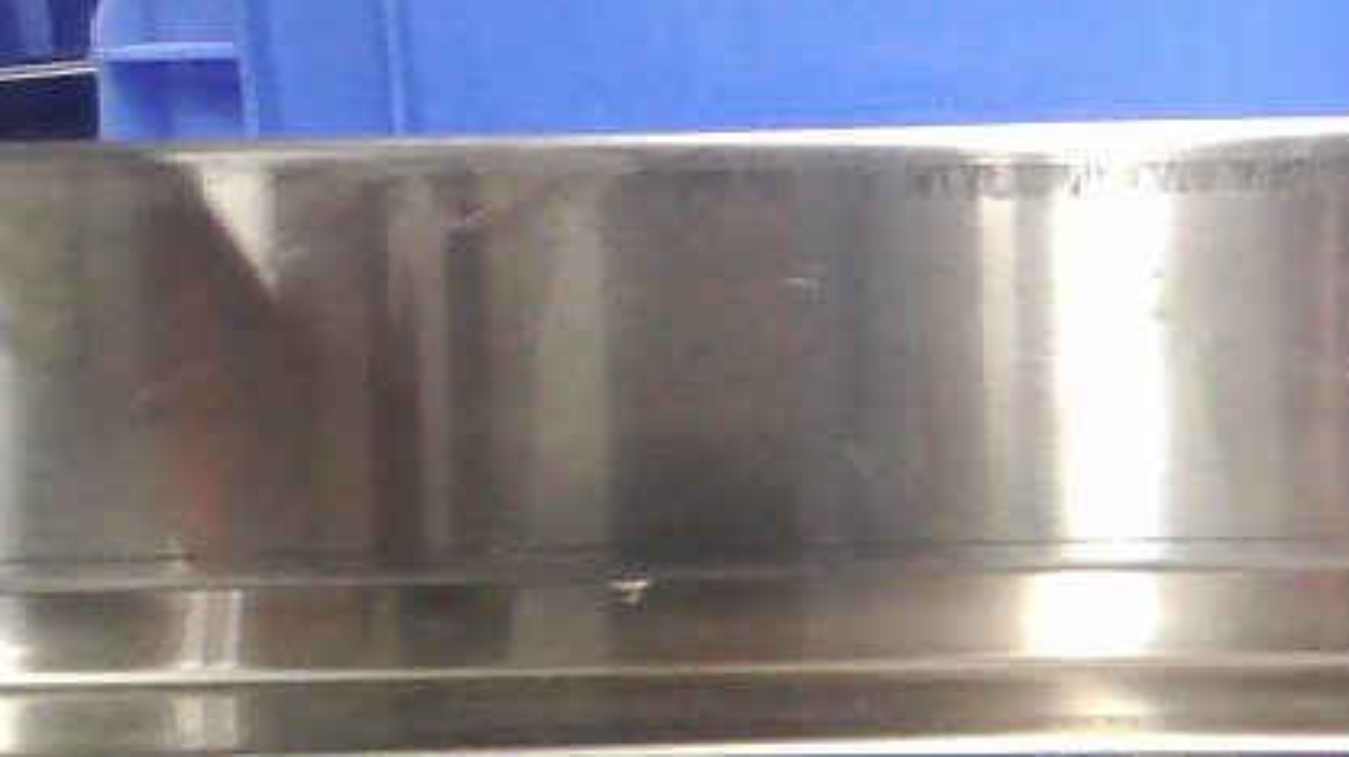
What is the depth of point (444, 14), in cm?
29.5
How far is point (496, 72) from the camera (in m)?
0.30
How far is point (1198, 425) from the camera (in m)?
0.24
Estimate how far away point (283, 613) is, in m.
0.29
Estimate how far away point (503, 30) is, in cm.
29.6
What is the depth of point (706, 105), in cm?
29.9
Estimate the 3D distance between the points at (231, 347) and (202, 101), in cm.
8.4
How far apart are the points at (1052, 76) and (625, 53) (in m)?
0.08
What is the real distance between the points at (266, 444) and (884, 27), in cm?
13.2
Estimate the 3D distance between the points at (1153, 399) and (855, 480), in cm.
4.8
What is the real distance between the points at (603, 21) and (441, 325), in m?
0.08
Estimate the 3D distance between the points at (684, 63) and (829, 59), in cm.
2.7
